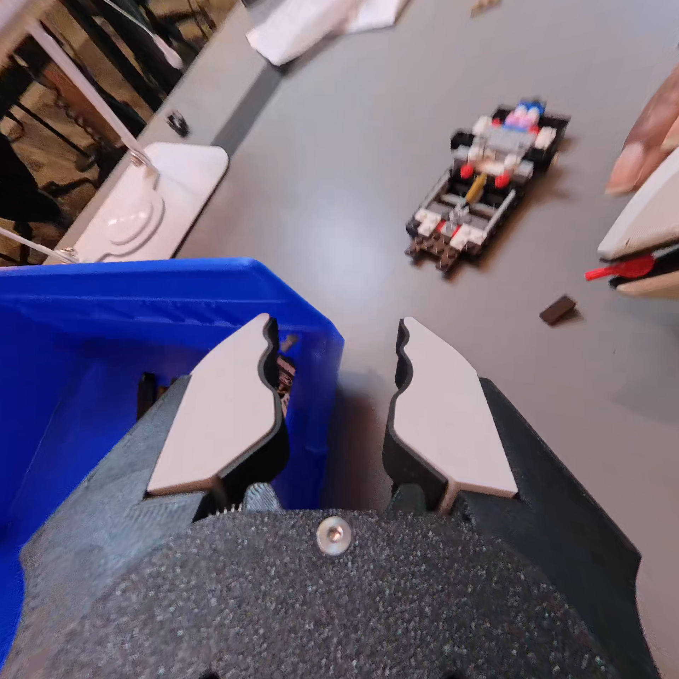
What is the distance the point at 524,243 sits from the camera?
180mm

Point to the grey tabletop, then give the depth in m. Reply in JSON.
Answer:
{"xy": [330, 184], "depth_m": 0.250}

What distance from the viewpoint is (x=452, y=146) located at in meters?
0.20

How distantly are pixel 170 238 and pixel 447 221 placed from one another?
0.26m

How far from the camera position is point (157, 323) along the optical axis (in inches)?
7.70

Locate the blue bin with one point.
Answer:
[110,330]

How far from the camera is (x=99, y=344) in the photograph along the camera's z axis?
0.28 metres

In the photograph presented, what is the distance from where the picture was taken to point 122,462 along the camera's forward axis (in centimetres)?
6.4

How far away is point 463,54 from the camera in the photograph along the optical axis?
246 mm

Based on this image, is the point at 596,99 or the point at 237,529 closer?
the point at 237,529

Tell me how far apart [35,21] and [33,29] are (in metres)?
0.03

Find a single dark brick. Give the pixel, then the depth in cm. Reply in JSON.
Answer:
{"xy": [558, 314], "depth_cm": 15.6}

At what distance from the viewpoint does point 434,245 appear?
0.19m

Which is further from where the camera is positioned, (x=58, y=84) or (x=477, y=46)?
(x=58, y=84)

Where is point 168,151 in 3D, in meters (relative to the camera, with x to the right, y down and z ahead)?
(-0.208, -0.228, 0.346)

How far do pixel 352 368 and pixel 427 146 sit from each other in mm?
188

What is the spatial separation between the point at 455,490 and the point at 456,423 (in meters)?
0.02

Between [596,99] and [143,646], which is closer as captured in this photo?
[143,646]

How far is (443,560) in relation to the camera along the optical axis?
0.05 metres

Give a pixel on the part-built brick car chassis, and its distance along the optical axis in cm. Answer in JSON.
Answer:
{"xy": [488, 180], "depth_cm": 18.8}

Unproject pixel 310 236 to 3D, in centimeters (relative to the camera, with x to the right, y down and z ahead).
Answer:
(-2.4, -8.6, 23.9)
